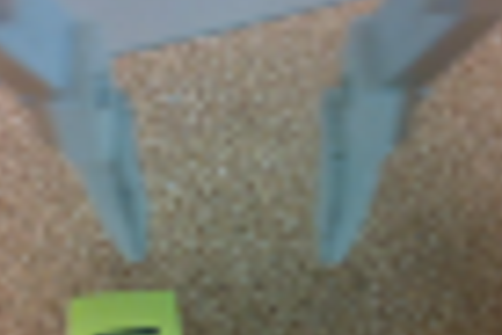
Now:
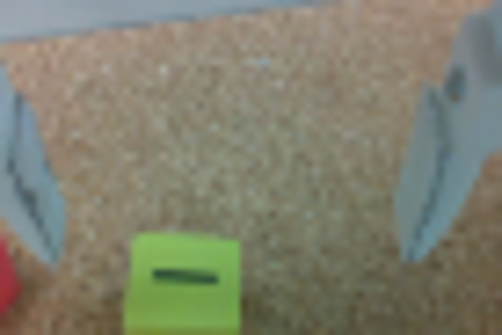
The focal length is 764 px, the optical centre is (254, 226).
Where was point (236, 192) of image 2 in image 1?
[163, 235]
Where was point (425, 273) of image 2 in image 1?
[354, 293]
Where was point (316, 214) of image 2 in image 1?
[244, 248]
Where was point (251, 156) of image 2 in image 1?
[173, 196]
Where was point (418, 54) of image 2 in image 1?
[323, 74]
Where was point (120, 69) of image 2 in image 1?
[31, 120]
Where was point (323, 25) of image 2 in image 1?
[229, 53]
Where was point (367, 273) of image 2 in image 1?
[299, 300]
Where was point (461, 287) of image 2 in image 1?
[389, 303]
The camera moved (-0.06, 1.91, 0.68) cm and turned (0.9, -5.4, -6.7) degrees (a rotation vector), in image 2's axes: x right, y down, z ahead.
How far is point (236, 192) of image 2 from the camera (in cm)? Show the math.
In image 1: (163, 235)
Lens distortion: small
Corrected for the turn = (163, 235) rotated by (-0.9, 5.4, 6.7) degrees = (234, 240)
Parallax in y = 240 − 192 = 48 px
Pixels from centre = 240 − 226 = 14 px
Depth = (focal length × move down − pixels from centre × move ahead) ÷ parallax = (764 × 1.91 − 14 × 0.68) ÷ 48 = (1459.24 − 9.52) ÷ 48 = 1449.72 ÷ 48 = 30.2 cm
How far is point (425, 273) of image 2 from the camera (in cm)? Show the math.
In image 1: (354, 293)
Lens distortion: small
Corrected for the turn = (354, 293) rotated by (-0.9, 5.4, 6.7) degrees = (419, 322)
Parallax in y = 322 − 273 = 49 px
Pixels from centre = 322 − 226 = 96 px
Depth = (focal length × move down − pixels from centre × move ahead) ÷ parallax = (764 × 1.91 − 96 × 0.68) ÷ 49 = (1459.24 − 65.28) ÷ 49 = 1393.96 ÷ 49 = 28.4 cm
